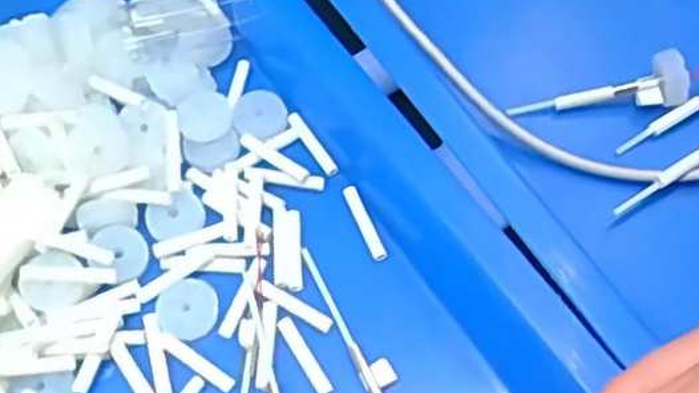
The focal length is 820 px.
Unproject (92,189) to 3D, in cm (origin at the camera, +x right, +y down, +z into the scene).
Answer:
(-9.1, -0.3, 29.5)

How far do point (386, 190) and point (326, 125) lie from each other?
38mm

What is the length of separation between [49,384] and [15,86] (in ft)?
0.36

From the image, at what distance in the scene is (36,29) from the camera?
1.040ft

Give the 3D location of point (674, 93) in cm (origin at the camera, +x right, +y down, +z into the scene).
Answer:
(11.9, -3.8, 30.1)

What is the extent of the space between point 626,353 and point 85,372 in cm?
17.5

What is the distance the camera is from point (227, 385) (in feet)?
0.90

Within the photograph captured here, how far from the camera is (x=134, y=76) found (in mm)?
320

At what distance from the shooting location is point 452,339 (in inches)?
10.97

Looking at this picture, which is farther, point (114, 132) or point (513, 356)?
point (114, 132)

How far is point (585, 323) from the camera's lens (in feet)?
0.82

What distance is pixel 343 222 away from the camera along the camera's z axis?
301 mm

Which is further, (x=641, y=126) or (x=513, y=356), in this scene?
(x=641, y=126)

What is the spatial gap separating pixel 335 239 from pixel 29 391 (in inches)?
4.49

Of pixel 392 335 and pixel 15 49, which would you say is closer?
pixel 392 335

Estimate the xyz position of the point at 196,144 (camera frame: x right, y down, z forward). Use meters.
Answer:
(-0.058, -0.020, 0.314)

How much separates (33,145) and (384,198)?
0.416ft

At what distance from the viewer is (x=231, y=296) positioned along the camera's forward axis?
0.29 meters

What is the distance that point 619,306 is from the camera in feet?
0.87

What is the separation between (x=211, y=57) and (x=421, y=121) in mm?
99

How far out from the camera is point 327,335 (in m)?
0.28
